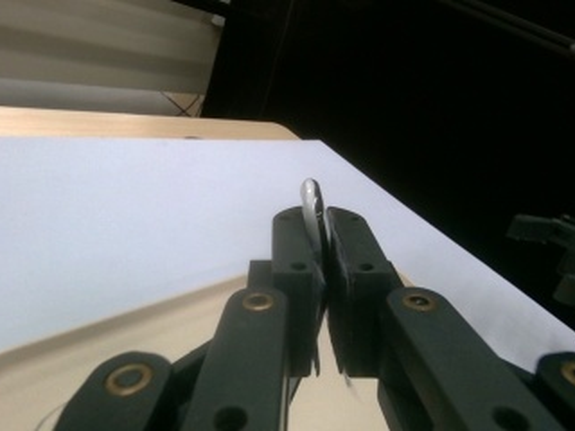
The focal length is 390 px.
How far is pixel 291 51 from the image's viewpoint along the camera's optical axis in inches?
57.42

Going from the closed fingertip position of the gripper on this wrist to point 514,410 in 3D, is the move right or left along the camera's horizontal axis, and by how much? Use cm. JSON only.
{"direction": "right", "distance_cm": 2.1}

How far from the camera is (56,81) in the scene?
133.9 cm

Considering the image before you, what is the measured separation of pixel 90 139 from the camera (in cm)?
40.7

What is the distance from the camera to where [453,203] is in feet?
3.86

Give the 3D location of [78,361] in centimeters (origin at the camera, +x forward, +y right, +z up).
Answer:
(21.7, -11.9, -8.3)

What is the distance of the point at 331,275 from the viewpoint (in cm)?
9.1

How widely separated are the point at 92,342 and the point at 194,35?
158.5 centimetres

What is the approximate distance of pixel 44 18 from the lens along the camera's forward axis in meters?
1.20

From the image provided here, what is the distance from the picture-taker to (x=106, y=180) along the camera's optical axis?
36.3 centimetres

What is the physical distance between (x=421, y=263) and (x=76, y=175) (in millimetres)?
397

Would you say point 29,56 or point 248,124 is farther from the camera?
point 29,56

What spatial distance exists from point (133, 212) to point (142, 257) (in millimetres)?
57

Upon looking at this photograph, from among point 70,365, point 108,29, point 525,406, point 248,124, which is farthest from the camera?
point 108,29

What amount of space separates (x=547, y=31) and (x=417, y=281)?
911 mm

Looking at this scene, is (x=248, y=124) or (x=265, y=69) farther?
(x=265, y=69)

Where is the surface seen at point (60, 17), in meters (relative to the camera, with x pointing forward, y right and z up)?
(1.227, -0.730, 0.638)

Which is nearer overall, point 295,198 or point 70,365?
point 70,365

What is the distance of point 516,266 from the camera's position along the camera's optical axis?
3.579 feet

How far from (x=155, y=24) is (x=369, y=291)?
1623mm

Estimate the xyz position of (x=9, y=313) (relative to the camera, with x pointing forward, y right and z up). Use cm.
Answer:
(22.5, -16.4, -5.8)

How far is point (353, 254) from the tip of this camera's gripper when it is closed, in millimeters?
30

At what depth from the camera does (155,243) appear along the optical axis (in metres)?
0.32

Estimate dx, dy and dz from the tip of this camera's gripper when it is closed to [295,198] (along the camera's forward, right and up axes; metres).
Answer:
(0.376, 0.003, 0.029)

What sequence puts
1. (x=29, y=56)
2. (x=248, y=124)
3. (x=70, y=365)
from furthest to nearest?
(x=29, y=56)
(x=248, y=124)
(x=70, y=365)

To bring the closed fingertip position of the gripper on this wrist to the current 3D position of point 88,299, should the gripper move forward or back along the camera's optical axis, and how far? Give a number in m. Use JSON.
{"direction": "forward", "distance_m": 0.141}

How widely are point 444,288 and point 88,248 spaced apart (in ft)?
1.24
